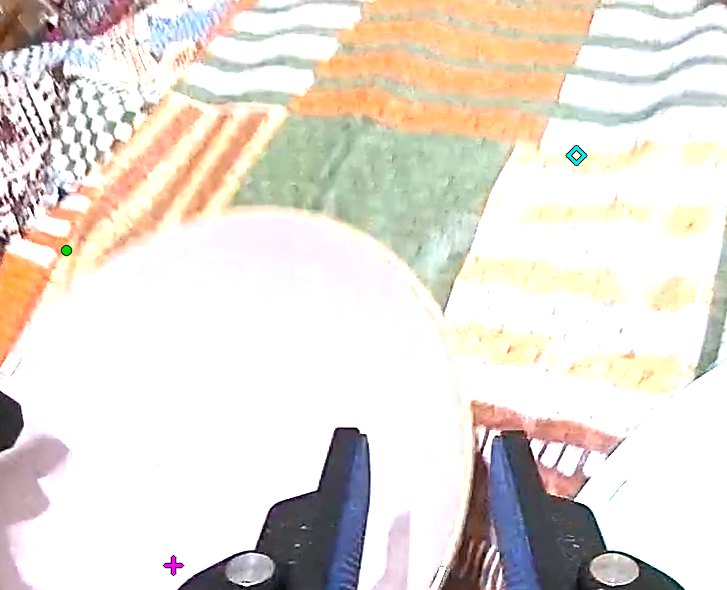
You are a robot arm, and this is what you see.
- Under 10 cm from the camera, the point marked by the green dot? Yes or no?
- no
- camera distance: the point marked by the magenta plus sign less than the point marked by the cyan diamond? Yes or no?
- yes
